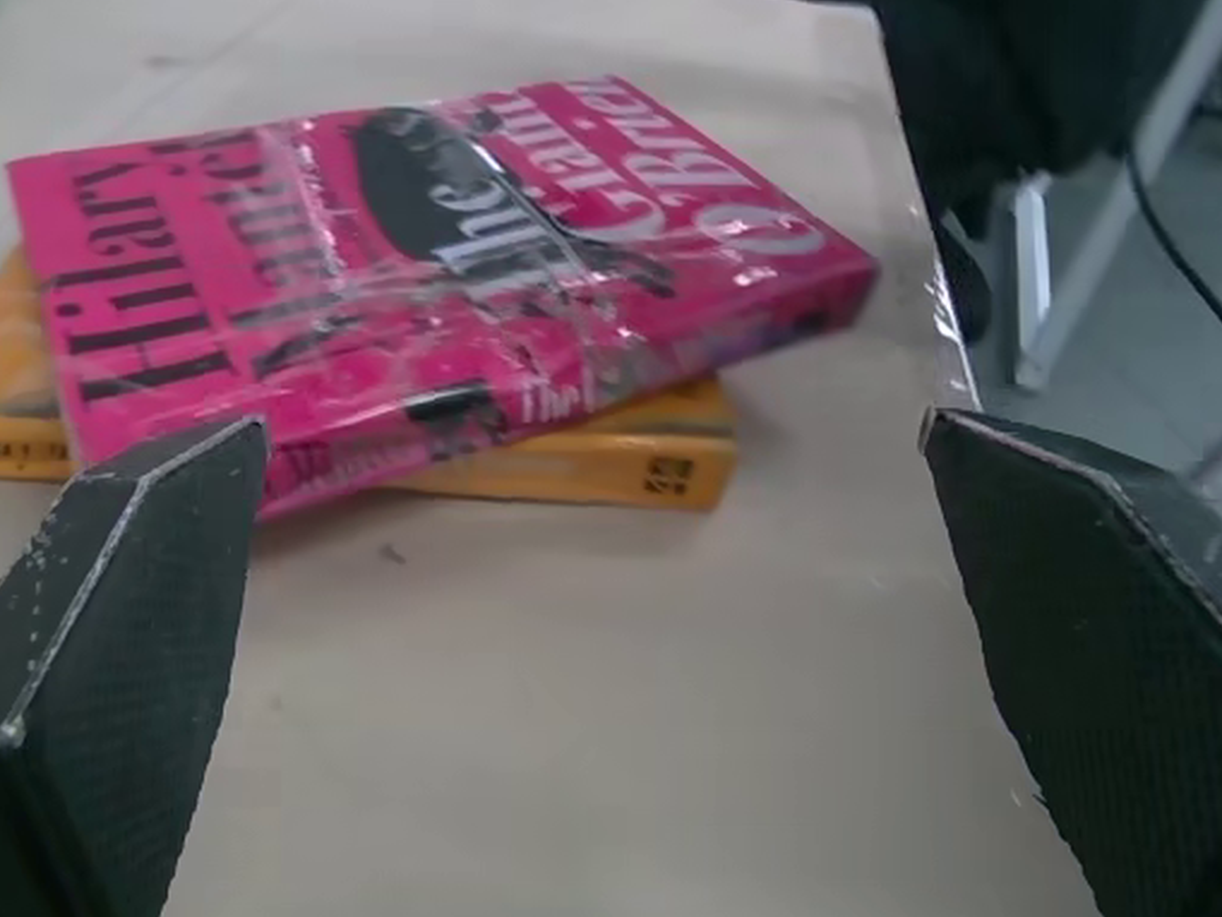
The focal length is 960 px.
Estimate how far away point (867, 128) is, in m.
0.522
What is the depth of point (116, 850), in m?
0.065
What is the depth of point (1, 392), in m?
0.259
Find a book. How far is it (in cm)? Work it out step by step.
Position in the image: (423, 286)
Edge pixels: (52, 350), (838, 234)
Size in the image = √((838 - 52)² + (350 - 234)²) = 795 px
True size ≈ 22.4 cm
Distance = focal length · true size / size in the image = 960 · 22.4 / 795 = 27.0 cm
